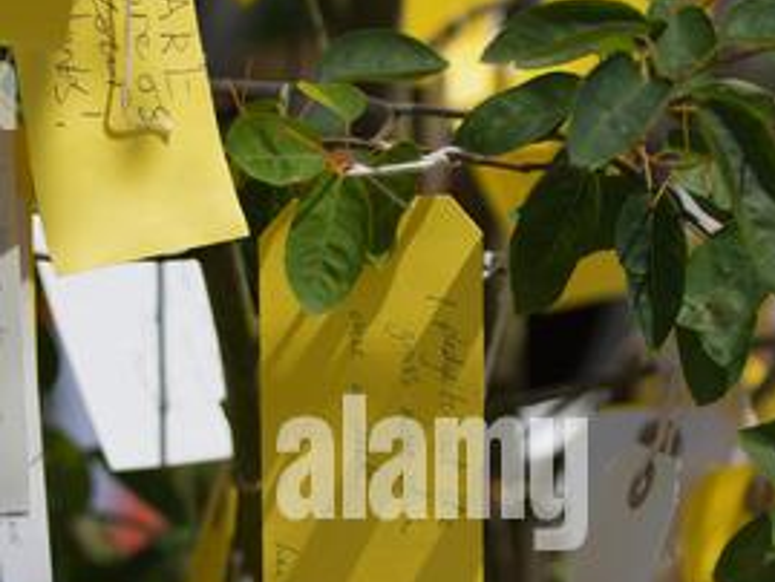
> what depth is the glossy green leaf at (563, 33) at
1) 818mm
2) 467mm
1
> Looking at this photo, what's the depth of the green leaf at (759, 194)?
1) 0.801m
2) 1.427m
1
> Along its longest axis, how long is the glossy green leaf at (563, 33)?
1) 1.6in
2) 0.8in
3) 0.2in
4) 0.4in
1
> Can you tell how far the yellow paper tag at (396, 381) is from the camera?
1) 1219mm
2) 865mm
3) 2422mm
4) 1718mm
2
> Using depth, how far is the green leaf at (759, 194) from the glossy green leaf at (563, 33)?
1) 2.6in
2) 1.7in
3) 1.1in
1
